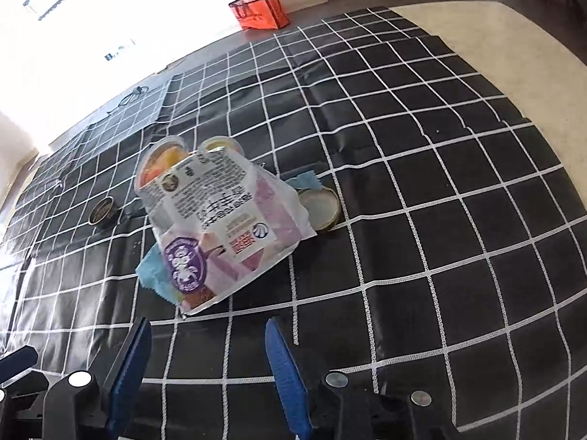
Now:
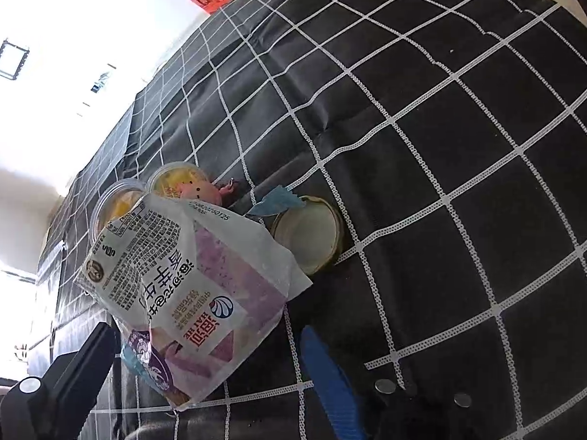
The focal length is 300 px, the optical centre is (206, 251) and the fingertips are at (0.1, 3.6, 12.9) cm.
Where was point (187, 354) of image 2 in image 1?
[226, 258]
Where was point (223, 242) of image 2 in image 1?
[273, 190]
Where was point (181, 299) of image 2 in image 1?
[236, 216]
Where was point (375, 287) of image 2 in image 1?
[355, 246]
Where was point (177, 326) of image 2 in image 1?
[227, 235]
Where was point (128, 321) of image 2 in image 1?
[181, 228]
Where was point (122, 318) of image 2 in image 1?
[174, 226]
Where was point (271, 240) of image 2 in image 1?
[298, 201]
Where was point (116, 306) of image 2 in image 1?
[176, 214]
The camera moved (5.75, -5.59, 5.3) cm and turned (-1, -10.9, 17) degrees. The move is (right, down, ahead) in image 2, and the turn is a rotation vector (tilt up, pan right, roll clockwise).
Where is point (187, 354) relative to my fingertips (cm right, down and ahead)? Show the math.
In image 1: (226, 258)
Lens distortion: small
Without the rotation = (226, 258) rotated by (1, 10.9, -17) degrees = (284, 238)
Shift in y = 238 - 354 = -116 px
Pixels from centre = 238 - 251 = -13 px
Depth = (focal length × move down - pixels from centre × move ahead) / shift = (300 × (-5.59) - (-13) × 5.3) / (-116) = (-1677 - (-68.9)) / (-116) = -1608.1 / (-116) = 13.9 cm
Right of the camera ≈ -0.9 cm
Down from the camera ≈ 5.0 cm
From the fingertips = (right, down, depth) - fingertips = (-0.9, 5.0, 13.9) - (0.1, 3.6, 12.9) = (-1.0, 1.4, 1.0) cm
Between the fingers? maybe
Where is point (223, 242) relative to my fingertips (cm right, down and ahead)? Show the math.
In image 1: (273, 190)
Lens distortion: small
Without the rotation = (273, 190) rotated by (1, 10.9, -17) degrees = (312, 154)
Shift in x = 312 - 223 = 89 px
Pixels from centre = 312 - 206 = 106 px
Depth = (focal length × move right - pixels from centre × move ahead) / shift = (300 × 5.75 - 106 × 5.3) / 89 = (1725 - 561.8) / 89 = 1163.2 / 89 = 13.1 cm
Right of the camera = (x - centre x) × depth / focal length = (223 - 206) × 13.1 / 300 = 0.7 cm
Down from the camera = (y - centre y) × depth / focal length = (242 - 251) × 13.1 / 300 = -0.4 cm
From the fingertips = (right, down, depth) - fingertips = (0.7, -0.4, 13.1) - (0.1, 3.6, 12.9) = (0.6, -4.0, 0.2) cm
Between the fingers? no
